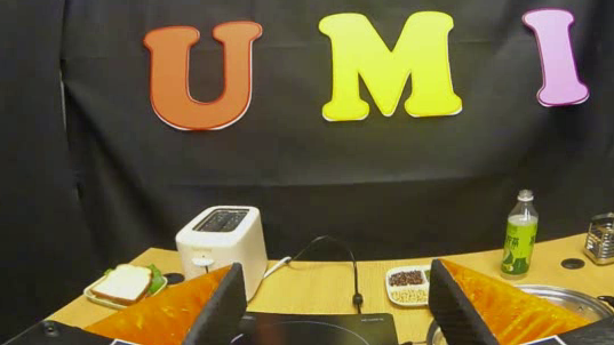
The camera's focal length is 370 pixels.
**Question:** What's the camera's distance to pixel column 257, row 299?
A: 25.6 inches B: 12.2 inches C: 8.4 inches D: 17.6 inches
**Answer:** A

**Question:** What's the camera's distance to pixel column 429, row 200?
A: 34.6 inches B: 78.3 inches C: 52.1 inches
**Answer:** A

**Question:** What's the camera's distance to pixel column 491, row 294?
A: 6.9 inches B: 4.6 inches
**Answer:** B

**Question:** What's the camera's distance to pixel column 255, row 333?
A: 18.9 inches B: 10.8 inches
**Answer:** A

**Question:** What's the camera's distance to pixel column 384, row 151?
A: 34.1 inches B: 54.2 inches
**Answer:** A

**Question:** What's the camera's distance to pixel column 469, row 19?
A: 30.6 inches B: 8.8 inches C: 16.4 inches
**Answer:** A

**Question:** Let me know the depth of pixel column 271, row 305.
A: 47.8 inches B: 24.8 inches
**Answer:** B

